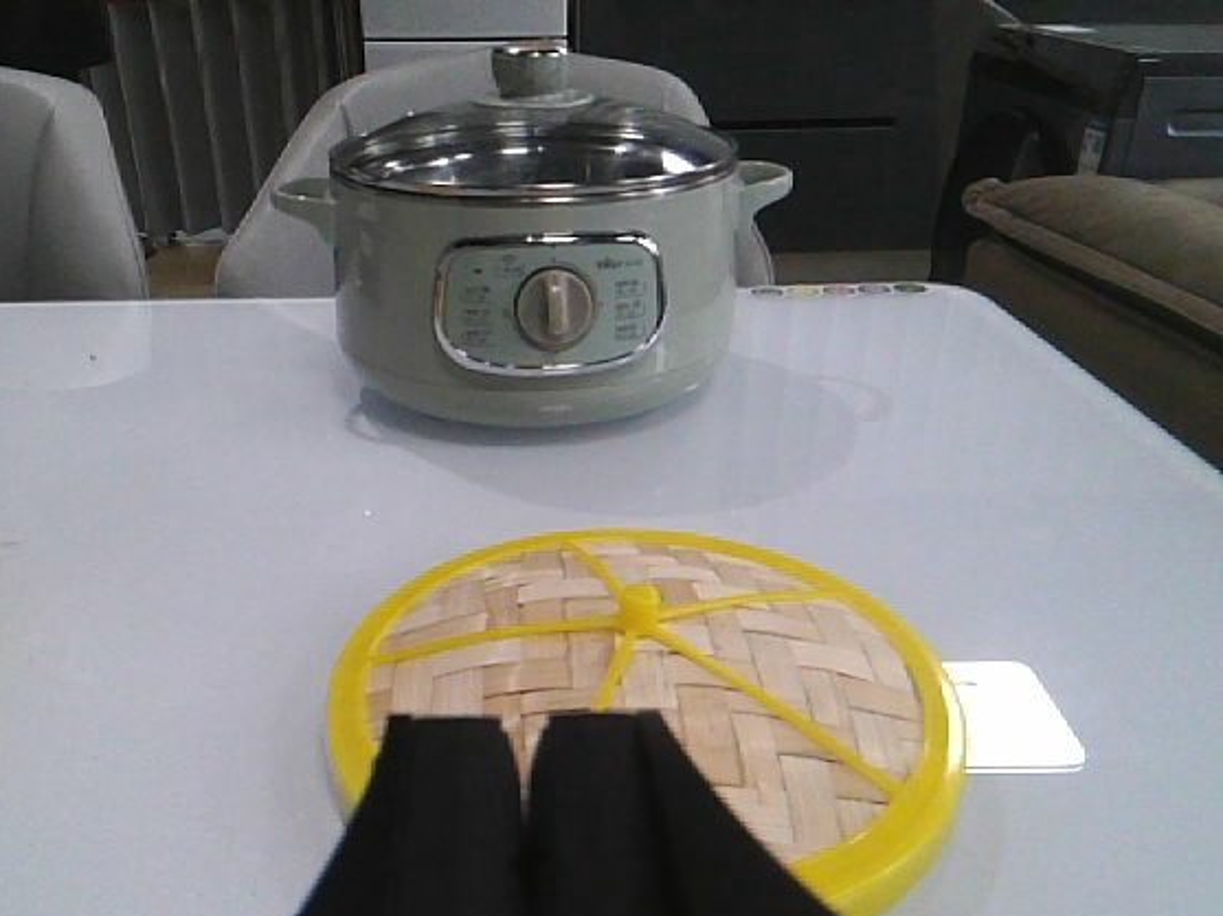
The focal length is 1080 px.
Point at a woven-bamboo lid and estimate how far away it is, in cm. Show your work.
Position in the image: (811, 704)
Endpoints: (359, 628), (962, 770)
Size in the image = √((962 − 359)² + (770 − 628)²) = 619 px
Physical size ≈ 21.3 cm
Distance from the camera = focal length × physical size / size in the image = 1080 × 21.3 / 619 = 37.2 cm
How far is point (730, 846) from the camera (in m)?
0.09
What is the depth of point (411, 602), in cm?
42.7
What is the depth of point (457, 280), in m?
0.55
